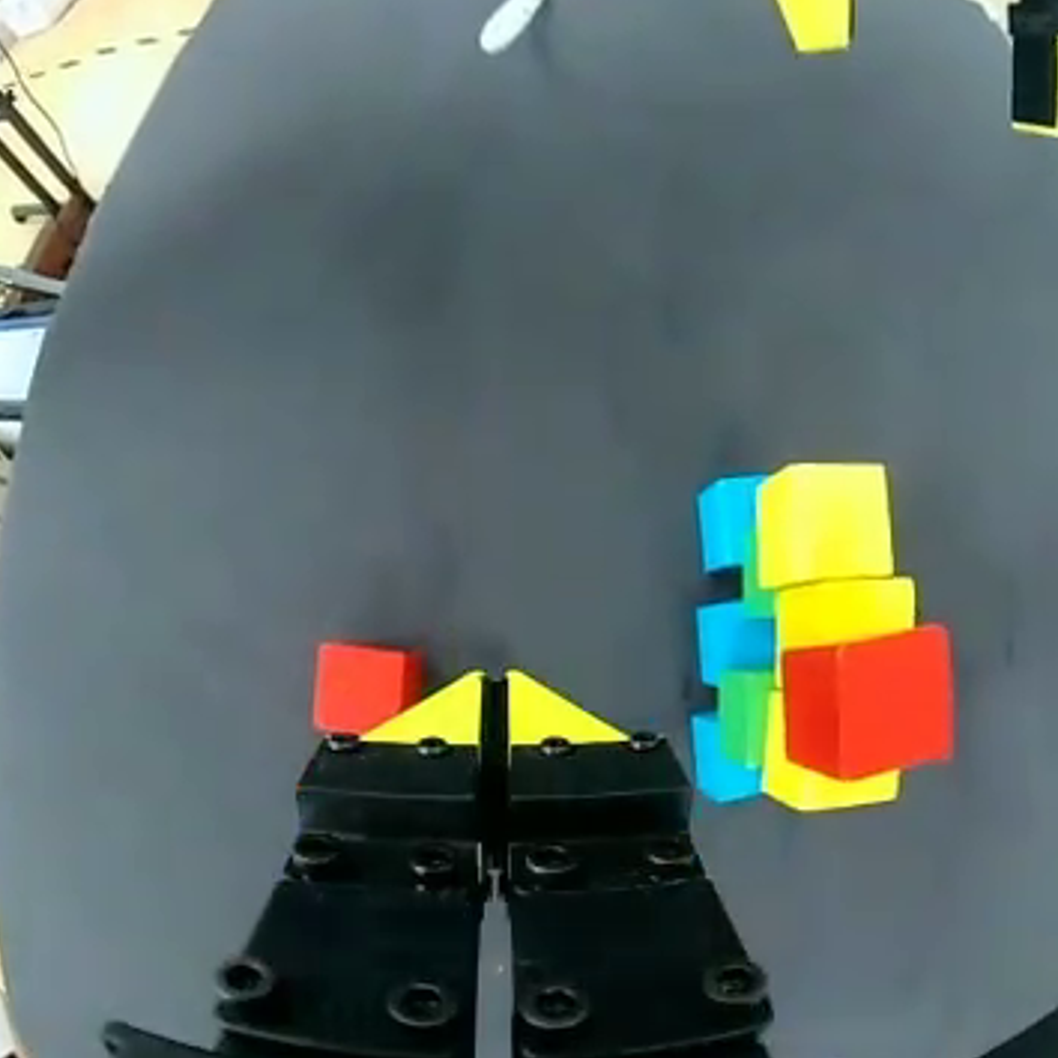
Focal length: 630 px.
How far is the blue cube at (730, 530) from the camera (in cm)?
21.7
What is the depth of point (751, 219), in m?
0.279
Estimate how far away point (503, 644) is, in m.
0.227
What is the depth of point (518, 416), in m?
0.252
